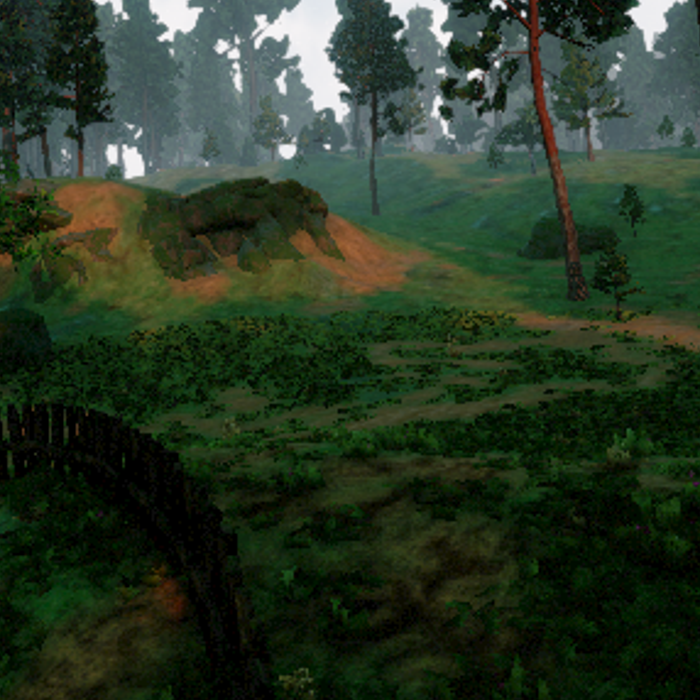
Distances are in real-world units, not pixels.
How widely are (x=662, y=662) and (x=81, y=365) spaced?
31.1 m

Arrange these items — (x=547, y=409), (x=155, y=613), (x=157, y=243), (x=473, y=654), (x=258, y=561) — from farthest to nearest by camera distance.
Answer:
(x=157, y=243)
(x=547, y=409)
(x=258, y=561)
(x=155, y=613)
(x=473, y=654)

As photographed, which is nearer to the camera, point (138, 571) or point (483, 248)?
point (138, 571)

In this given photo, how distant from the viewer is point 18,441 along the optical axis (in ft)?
42.8

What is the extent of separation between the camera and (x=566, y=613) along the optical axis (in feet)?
22.1

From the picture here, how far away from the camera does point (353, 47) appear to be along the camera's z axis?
73.6 m

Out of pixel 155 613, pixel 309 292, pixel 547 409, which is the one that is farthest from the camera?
pixel 309 292

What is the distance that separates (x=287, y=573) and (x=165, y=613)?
1.14m

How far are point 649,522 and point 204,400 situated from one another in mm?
23086

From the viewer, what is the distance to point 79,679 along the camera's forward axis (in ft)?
22.5

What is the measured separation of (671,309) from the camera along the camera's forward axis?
36.8m

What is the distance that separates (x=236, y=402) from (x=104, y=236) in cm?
2367

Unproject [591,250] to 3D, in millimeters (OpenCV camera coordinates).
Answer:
(15988, -6968, 53438)

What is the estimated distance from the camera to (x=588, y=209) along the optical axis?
64.4 m

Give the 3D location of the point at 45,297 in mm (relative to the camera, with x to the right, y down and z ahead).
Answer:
(-17677, -3148, 44429)

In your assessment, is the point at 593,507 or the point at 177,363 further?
the point at 177,363

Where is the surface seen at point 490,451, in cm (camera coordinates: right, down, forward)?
(248, 168, 1505)

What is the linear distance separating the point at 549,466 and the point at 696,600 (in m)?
3.88

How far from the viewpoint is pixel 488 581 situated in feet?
24.4

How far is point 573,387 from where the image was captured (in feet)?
77.8

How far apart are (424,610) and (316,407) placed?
19.5 m

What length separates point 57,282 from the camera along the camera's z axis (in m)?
45.2

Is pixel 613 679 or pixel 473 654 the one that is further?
pixel 473 654
